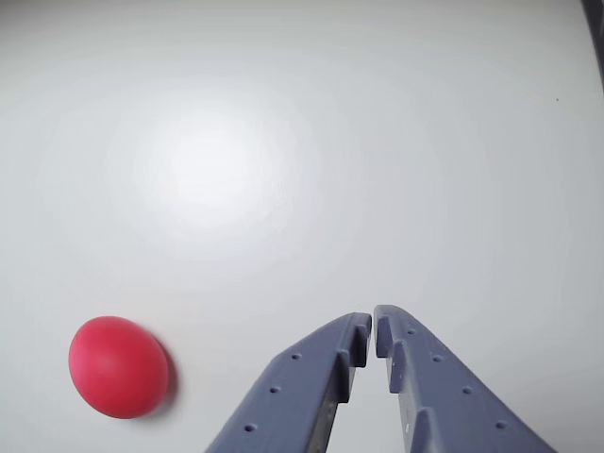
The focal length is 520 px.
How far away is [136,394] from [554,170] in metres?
0.312

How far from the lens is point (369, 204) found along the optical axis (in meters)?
0.331

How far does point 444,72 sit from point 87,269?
285 mm

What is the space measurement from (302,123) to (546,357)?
0.759ft

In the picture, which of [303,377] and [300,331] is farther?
[300,331]

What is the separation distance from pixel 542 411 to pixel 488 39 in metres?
0.273

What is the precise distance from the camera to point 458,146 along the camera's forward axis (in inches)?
13.28

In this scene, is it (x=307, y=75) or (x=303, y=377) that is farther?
(x=307, y=75)

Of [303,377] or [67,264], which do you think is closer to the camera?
[303,377]

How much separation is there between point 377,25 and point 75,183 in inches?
9.68

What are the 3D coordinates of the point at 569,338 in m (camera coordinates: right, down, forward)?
(0.162, 0.081, 0.324)

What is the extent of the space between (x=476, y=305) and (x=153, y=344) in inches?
8.12

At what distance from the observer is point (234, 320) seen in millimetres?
319

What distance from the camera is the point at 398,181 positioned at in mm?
333

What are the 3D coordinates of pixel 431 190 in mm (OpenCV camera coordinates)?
(60, -22, 333)

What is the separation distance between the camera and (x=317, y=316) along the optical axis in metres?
0.321

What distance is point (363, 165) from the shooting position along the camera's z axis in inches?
13.14

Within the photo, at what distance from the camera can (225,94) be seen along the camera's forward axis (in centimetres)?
33.7

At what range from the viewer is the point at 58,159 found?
1.075 feet

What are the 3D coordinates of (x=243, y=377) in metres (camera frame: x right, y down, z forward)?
(-0.061, 0.098, 0.315)

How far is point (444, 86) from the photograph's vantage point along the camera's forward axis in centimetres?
34.2
